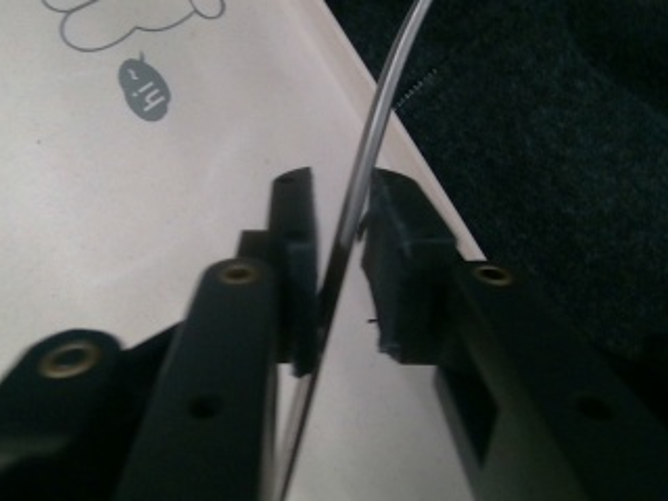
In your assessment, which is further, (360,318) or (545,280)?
(545,280)

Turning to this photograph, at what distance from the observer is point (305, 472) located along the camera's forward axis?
0.166 meters

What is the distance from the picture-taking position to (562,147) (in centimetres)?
18.4

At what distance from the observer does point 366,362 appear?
0.175 meters

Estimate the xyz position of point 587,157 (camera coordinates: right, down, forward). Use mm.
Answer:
(98, -36, 181)

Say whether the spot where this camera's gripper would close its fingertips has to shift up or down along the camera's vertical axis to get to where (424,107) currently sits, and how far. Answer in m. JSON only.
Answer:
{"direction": "up", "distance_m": 0.057}

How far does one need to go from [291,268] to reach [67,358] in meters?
0.038

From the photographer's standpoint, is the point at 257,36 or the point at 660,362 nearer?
the point at 660,362

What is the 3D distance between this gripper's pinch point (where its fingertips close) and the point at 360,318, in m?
0.078

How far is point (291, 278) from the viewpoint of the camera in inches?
3.25

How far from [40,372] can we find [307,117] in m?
0.156

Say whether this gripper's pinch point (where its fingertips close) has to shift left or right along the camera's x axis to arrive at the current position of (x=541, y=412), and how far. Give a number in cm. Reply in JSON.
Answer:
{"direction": "right", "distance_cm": 2.6}

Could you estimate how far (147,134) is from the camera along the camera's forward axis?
0.615 feet

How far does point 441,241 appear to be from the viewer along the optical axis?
8.3 centimetres

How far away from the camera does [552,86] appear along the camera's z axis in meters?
0.184

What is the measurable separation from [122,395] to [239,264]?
29mm

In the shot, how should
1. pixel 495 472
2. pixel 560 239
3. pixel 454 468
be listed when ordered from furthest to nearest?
pixel 560 239
pixel 454 468
pixel 495 472

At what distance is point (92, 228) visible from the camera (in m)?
0.179

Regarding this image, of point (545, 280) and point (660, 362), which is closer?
point (660, 362)

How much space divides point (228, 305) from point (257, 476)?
0.098 feet

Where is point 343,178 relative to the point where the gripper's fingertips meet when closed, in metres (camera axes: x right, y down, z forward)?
(0.005, -0.025, 0.081)

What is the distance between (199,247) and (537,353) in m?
0.144

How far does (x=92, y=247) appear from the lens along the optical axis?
0.581 feet

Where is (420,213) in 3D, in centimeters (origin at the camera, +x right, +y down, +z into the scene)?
(1.7, -0.7, 9.1)

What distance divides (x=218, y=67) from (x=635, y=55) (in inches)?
6.68

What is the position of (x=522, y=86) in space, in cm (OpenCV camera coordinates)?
(7.6, -6.6, 18.7)

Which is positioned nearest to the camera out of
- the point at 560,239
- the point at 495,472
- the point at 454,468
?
the point at 495,472
